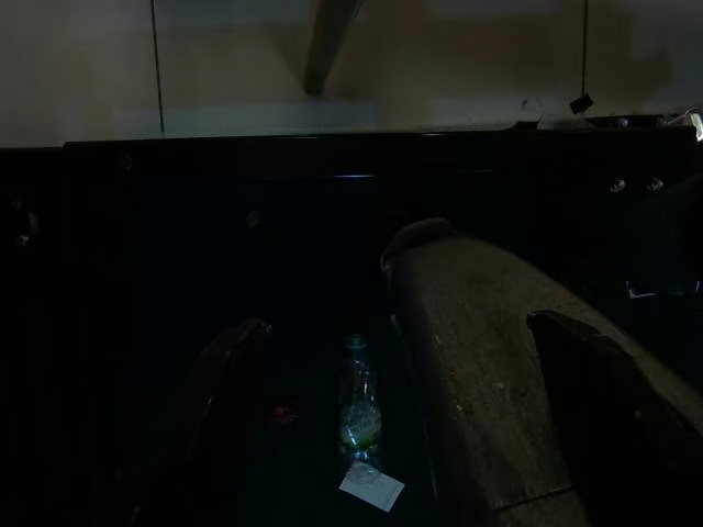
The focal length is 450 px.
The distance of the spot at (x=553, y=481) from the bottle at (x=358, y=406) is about 46.1 cm.
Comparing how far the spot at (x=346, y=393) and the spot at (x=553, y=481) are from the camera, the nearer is the spot at (x=553, y=481).
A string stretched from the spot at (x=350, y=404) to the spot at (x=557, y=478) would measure 46.1 cm.
